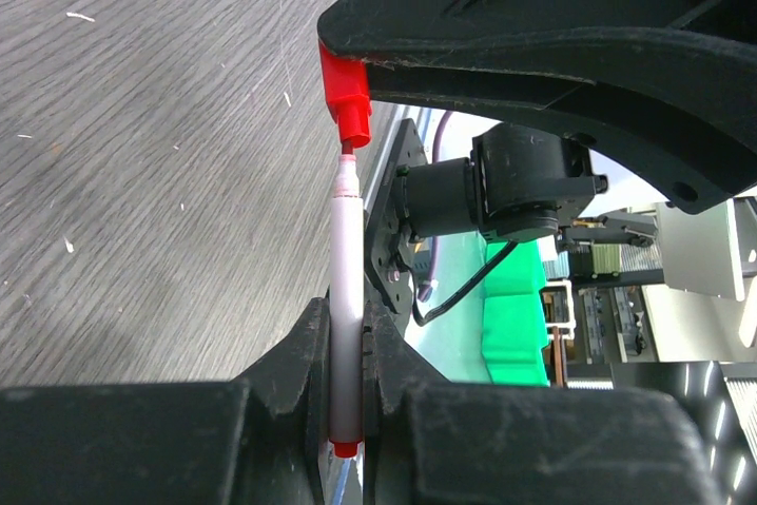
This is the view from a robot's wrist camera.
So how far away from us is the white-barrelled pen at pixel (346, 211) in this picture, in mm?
It's 124 millimetres away.
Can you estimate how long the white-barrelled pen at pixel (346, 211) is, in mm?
close to 79 millimetres
